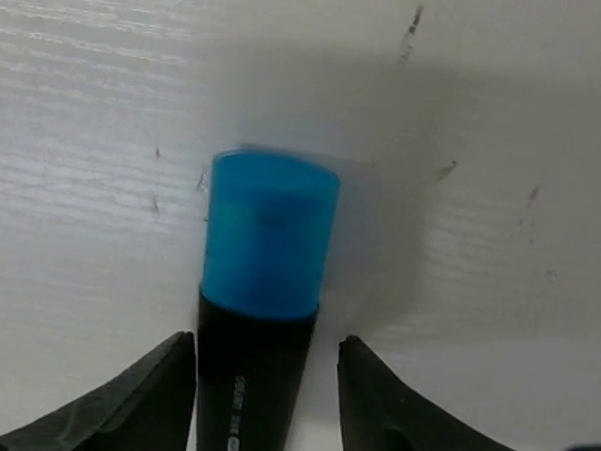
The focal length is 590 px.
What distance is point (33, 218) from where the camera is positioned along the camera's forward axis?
0.136m

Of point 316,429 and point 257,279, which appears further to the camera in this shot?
point 316,429

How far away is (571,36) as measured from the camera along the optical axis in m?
0.109

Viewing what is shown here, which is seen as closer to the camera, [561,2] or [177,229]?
[561,2]

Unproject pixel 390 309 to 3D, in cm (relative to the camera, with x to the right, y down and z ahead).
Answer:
(2.2, 2.0, 14.2)

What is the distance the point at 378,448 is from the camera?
0.079 m

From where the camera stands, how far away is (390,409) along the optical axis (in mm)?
92

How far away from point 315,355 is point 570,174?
0.074 m

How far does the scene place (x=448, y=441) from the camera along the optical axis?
0.079 m

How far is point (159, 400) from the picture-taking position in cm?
10.6

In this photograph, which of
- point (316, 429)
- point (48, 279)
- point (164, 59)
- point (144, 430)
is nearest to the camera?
point (144, 430)

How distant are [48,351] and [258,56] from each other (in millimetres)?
100

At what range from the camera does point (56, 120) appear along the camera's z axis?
0.406ft

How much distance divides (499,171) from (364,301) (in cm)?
4.3

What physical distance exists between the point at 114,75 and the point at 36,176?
31mm

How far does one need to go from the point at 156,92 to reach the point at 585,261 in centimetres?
10.0

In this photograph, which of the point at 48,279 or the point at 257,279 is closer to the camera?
the point at 257,279

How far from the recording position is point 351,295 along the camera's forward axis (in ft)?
0.462

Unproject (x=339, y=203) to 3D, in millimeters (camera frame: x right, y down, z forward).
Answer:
(8, -5, 129)

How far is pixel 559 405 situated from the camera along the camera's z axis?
0.506 ft

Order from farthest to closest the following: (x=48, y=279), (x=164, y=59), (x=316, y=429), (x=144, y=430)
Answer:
1. (x=316, y=429)
2. (x=48, y=279)
3. (x=164, y=59)
4. (x=144, y=430)

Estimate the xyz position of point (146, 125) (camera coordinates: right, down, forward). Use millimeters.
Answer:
(-32, -21, 123)

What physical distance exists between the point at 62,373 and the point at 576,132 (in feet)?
0.466
